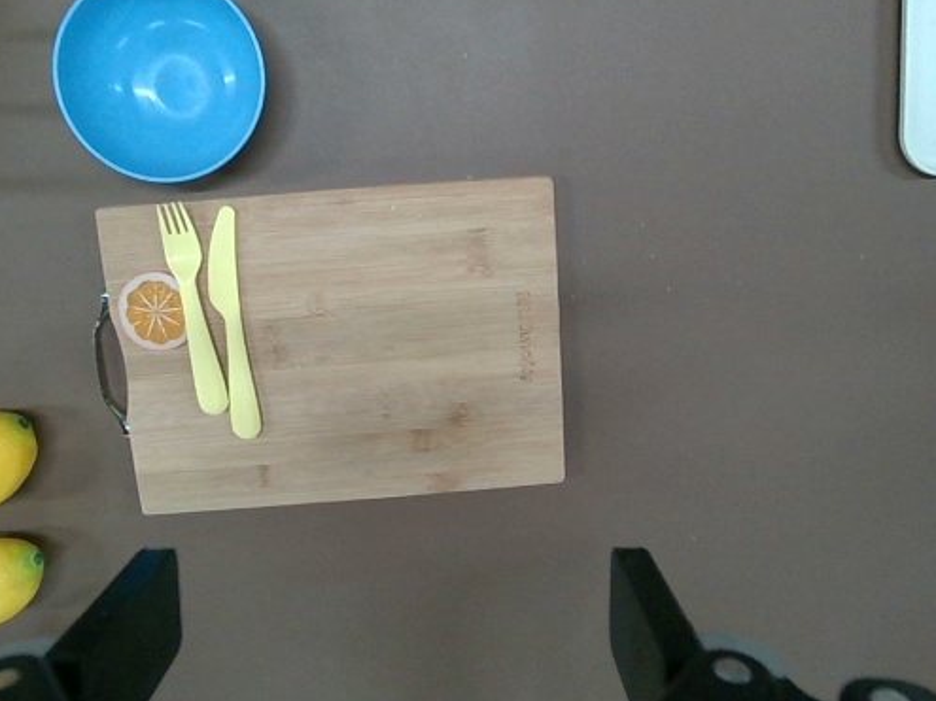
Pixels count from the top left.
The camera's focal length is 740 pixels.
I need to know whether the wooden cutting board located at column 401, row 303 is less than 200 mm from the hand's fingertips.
no
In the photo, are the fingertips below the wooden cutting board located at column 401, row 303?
yes
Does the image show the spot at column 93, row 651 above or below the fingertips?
below
